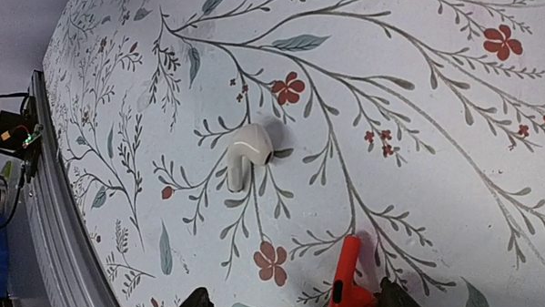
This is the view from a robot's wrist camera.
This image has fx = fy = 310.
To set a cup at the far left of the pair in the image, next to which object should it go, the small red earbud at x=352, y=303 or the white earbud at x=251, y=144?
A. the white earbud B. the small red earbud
A
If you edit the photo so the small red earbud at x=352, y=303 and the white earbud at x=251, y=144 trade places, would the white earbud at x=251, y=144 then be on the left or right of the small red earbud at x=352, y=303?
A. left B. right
B
